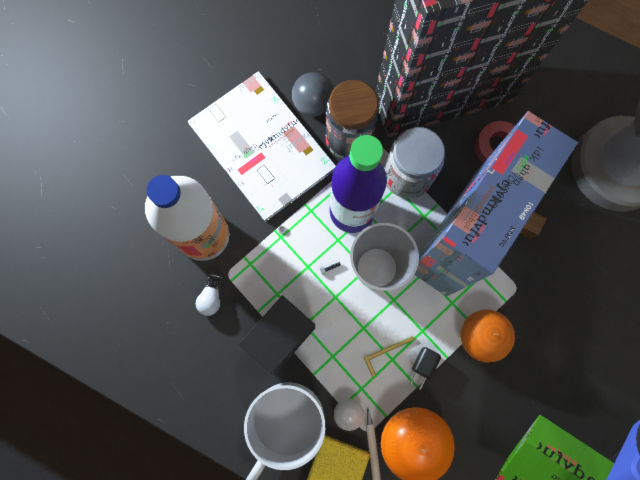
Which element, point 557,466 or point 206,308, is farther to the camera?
point 206,308

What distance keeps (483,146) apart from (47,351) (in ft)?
2.026

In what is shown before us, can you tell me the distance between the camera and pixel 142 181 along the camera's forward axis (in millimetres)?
790

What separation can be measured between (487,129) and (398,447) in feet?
1.378

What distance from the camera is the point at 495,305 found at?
759mm

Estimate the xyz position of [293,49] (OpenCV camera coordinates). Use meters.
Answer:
(-0.037, -0.266, 0.829)

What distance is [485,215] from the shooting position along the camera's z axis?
0.569 m

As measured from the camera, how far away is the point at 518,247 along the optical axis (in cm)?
77.5

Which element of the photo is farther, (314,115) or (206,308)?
(314,115)

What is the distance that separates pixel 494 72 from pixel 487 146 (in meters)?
0.116

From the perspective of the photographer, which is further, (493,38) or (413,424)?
(413,424)

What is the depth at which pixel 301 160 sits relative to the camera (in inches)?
30.88

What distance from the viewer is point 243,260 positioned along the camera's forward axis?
76.9 cm

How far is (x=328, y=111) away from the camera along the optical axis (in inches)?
27.70

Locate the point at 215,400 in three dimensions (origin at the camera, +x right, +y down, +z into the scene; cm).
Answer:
(-12.9, 19.9, 73.5)

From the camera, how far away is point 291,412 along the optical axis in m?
0.729

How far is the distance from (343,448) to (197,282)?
274 mm
